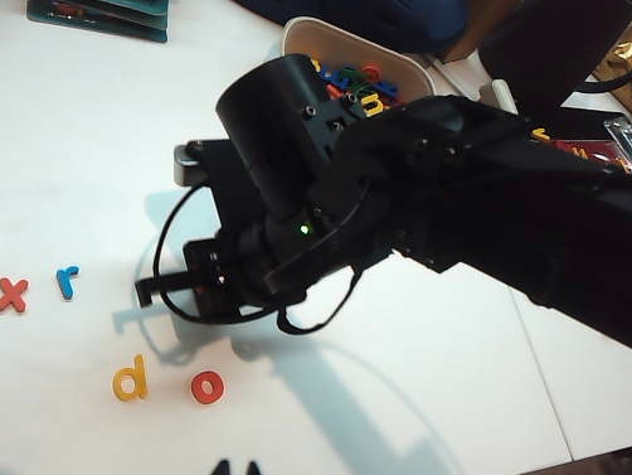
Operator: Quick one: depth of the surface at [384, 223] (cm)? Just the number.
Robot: 24.3
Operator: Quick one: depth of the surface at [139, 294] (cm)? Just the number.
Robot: 35.4
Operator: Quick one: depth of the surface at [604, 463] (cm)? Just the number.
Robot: 155.7
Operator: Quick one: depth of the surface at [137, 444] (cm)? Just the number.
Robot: 39.9
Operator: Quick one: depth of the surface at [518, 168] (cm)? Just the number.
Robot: 21.6
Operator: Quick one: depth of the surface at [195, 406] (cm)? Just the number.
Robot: 42.9
